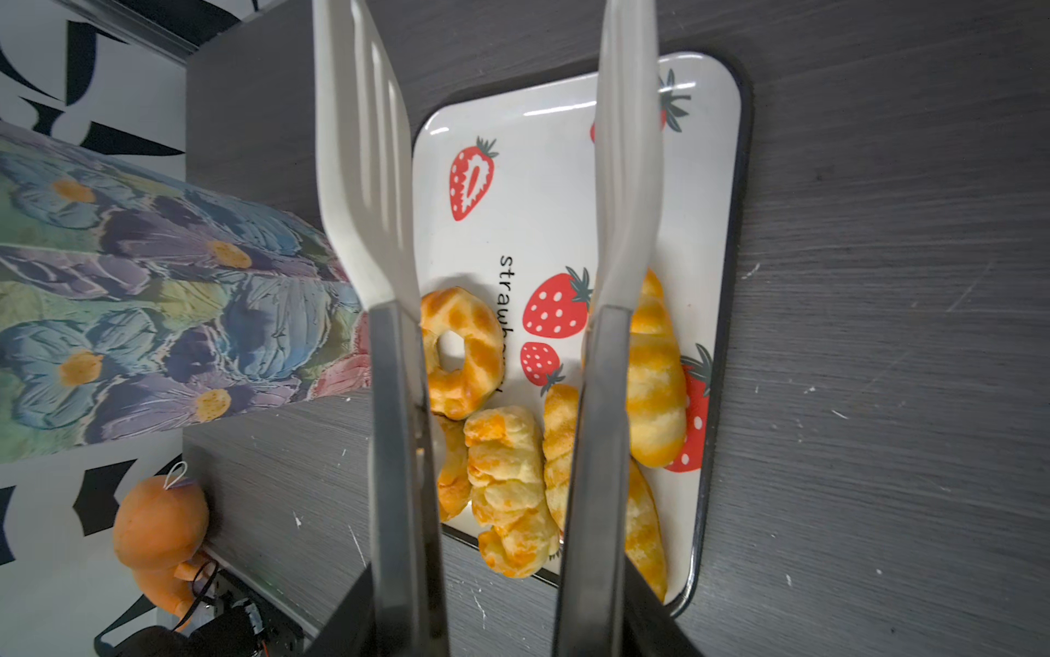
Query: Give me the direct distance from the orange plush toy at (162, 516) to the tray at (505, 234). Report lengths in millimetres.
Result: I'd say 590 millimetres.
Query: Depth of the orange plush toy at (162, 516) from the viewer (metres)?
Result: About 0.499 metres from the camera.
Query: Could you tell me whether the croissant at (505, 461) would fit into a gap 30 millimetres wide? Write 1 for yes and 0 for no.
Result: 0
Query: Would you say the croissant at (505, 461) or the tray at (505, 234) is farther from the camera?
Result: That would be the tray.
